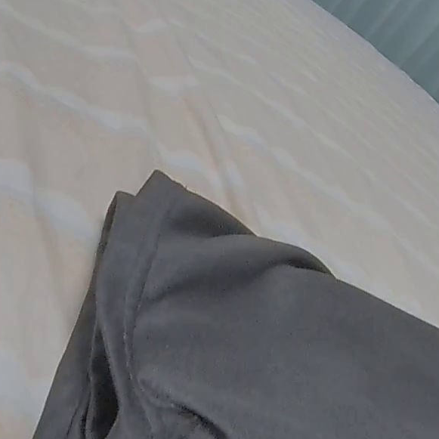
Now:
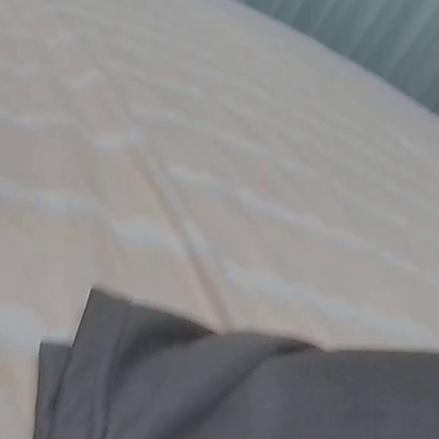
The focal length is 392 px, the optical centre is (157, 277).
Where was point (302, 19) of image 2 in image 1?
[360, 21]
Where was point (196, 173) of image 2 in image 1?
[241, 128]
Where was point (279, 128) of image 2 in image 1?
[322, 110]
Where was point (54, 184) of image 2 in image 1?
[113, 107]
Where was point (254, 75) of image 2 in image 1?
[305, 60]
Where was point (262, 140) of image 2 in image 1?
[305, 116]
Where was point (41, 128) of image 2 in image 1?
[106, 60]
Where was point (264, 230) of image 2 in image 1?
[296, 189]
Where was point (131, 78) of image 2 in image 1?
[191, 36]
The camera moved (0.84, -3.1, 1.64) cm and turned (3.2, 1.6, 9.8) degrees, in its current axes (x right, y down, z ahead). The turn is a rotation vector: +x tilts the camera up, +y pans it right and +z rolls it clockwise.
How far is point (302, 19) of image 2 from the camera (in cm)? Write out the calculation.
Match in image 1: (360, 21)
Lens distortion: too large to triangulate
Depth ≈ 131.1 cm
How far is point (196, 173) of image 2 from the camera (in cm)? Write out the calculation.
Match in image 1: (241, 128)
Lens distortion: too large to triangulate
Depth ≈ 26.8 cm
